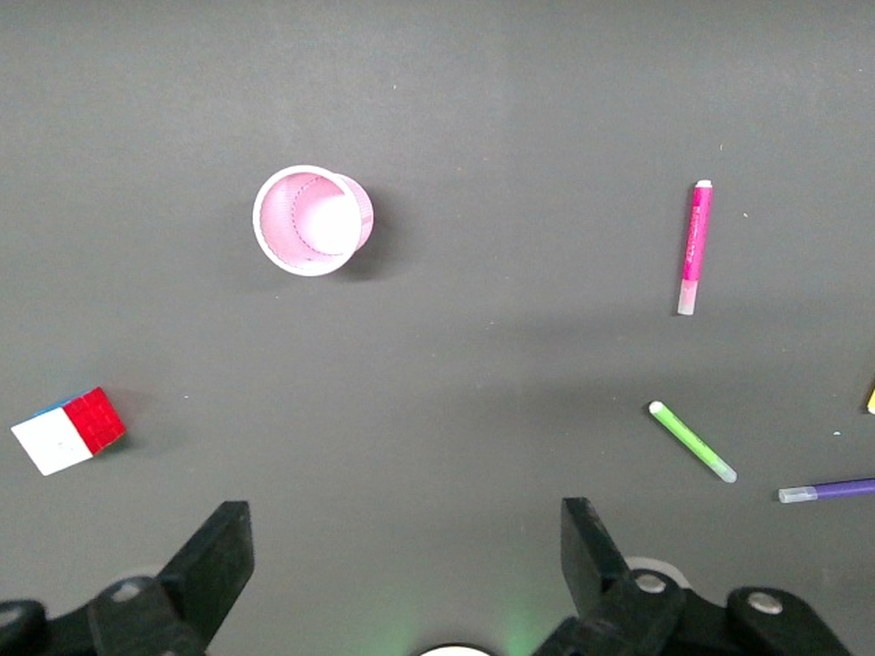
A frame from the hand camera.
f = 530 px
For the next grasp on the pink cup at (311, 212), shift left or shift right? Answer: left
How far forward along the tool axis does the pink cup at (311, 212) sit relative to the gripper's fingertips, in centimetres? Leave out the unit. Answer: 37.1
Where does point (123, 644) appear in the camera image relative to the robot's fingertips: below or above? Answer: below
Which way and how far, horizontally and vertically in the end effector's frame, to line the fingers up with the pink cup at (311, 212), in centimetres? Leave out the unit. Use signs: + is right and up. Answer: -11.9, 15.0
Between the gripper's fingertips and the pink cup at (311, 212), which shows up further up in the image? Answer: the pink cup at (311, 212)
